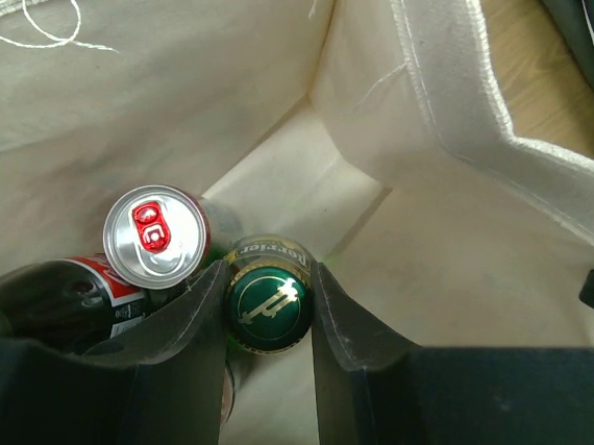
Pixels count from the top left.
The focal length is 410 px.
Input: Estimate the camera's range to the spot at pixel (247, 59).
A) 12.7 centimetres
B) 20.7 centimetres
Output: B
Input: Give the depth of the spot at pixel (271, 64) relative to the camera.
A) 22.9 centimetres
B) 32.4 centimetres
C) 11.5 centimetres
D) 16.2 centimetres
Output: A
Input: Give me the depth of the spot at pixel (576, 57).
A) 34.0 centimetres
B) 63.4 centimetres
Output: A
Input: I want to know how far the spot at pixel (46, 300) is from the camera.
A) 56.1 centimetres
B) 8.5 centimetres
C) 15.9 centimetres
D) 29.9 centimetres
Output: C
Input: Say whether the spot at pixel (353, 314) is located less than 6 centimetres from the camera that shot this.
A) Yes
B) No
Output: B
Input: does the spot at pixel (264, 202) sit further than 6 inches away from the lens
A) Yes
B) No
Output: A
